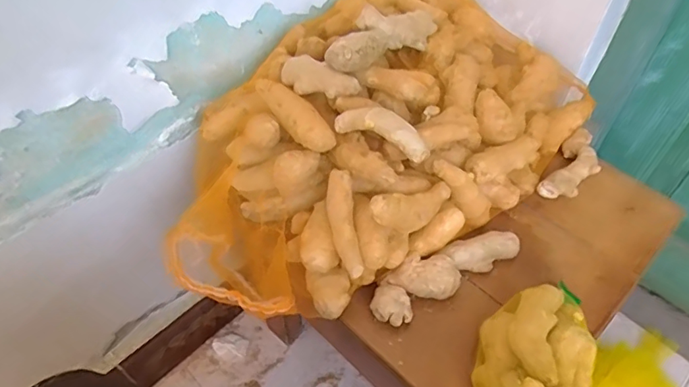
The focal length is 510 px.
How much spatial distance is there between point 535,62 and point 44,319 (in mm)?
645

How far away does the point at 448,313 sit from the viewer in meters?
0.472

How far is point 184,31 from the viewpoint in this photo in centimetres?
51.7

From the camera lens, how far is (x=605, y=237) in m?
0.521

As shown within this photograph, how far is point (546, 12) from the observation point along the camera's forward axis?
0.636m

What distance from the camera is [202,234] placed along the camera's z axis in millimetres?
530

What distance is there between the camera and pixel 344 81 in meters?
0.479

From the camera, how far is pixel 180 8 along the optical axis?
19.57 inches

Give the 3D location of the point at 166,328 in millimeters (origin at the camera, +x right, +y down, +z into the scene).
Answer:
(-267, 203, 768)

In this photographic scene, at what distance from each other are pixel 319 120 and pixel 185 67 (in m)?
0.174

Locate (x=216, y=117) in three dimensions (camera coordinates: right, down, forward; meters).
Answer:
(-0.136, -0.081, 0.540)

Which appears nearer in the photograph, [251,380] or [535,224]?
[535,224]

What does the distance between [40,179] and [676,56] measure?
0.767 m

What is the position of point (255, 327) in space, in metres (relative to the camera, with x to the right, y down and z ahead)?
(-0.156, 0.235, 0.894)

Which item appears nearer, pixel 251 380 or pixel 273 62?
pixel 273 62

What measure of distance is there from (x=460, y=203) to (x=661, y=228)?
0.709 ft

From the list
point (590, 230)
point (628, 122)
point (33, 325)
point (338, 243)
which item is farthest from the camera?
point (628, 122)

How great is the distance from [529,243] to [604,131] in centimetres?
38.0

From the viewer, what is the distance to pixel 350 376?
834 millimetres

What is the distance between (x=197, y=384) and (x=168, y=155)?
433 mm

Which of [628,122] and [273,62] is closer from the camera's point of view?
[273,62]

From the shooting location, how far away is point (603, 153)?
81.9 centimetres

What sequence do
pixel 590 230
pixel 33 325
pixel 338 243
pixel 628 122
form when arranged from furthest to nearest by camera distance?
pixel 628 122
pixel 33 325
pixel 590 230
pixel 338 243
